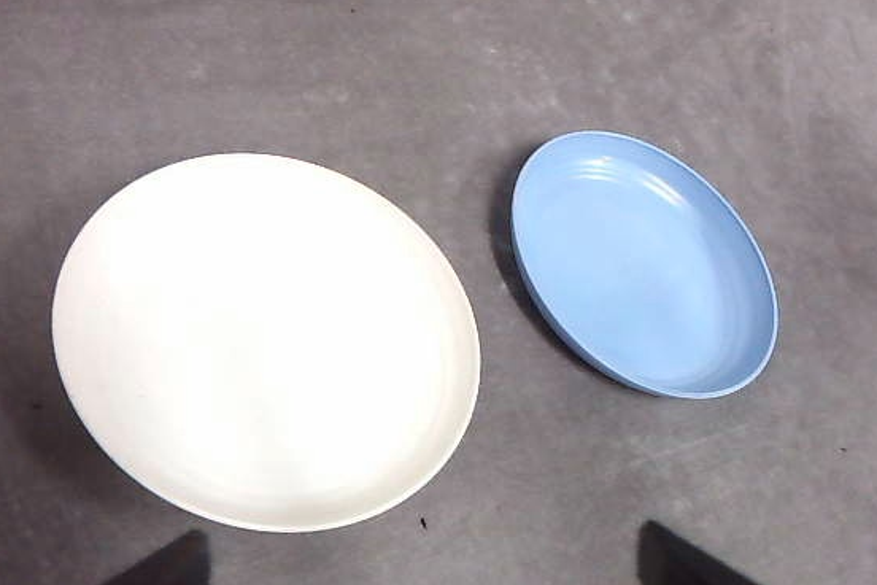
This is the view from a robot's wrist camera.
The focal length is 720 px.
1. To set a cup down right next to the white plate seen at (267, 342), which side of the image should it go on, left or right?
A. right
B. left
B
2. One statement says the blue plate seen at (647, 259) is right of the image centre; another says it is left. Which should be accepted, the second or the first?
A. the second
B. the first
B
